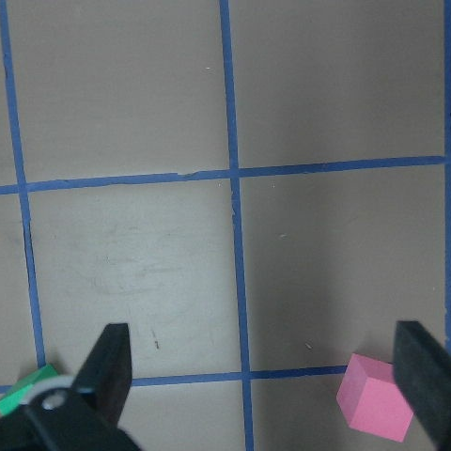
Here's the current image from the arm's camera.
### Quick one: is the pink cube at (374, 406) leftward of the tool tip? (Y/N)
N

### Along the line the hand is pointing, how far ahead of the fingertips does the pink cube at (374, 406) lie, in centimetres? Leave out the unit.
26.1

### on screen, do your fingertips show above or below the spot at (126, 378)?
above

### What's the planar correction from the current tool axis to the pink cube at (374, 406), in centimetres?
right: 13.2, down: 20.7

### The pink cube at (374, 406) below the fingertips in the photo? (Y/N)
Y

